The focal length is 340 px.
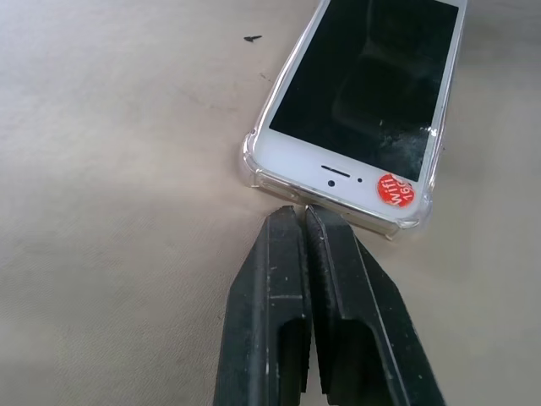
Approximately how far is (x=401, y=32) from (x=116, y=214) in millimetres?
123

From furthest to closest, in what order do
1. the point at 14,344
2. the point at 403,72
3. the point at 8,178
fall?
the point at 403,72
the point at 8,178
the point at 14,344

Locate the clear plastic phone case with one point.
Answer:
(254, 165)

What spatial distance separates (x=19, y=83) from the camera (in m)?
0.12

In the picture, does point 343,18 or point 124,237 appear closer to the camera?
point 124,237

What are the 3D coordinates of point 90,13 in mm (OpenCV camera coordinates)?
(-74, -79, 135)

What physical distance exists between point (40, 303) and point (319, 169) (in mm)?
83

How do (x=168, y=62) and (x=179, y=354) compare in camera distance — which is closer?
(x=179, y=354)

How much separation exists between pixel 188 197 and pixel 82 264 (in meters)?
0.03

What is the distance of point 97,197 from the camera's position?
0.10m

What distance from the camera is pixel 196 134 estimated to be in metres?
0.11

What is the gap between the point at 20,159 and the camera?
10.2 centimetres

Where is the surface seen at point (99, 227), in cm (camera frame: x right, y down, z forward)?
(-4.9, 0.6, 9.4)

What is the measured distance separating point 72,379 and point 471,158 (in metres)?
0.14

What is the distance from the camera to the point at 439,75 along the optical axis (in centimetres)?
12.1

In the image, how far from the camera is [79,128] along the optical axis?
0.11 metres

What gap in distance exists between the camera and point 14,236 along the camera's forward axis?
0.297ft

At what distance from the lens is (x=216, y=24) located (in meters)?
0.14
